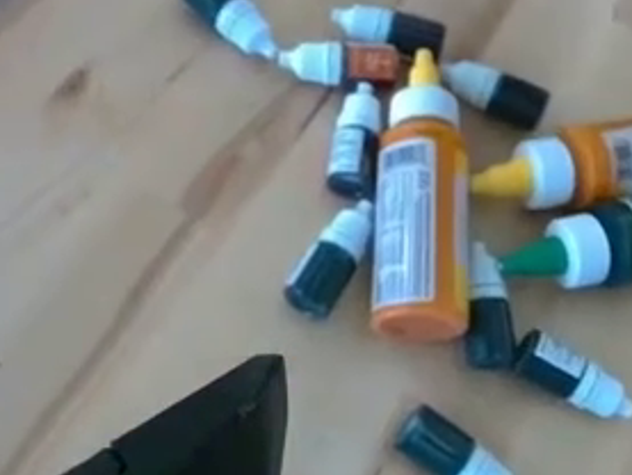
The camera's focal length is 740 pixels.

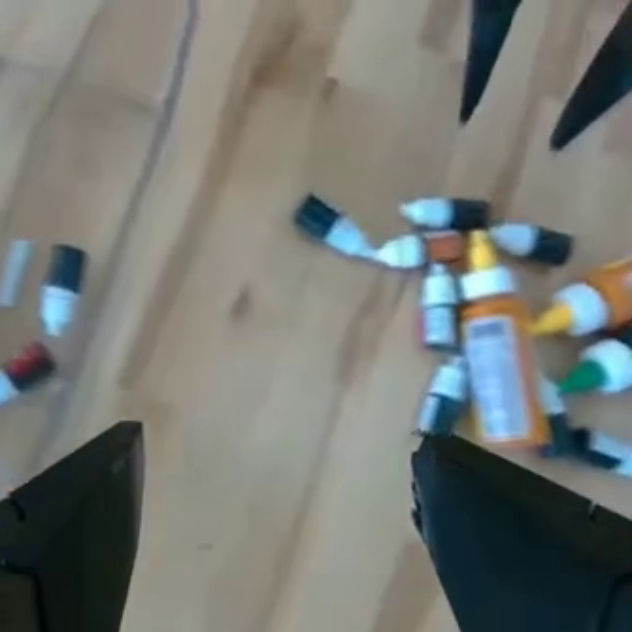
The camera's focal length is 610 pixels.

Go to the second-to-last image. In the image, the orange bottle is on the right.
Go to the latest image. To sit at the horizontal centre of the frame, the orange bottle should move left.
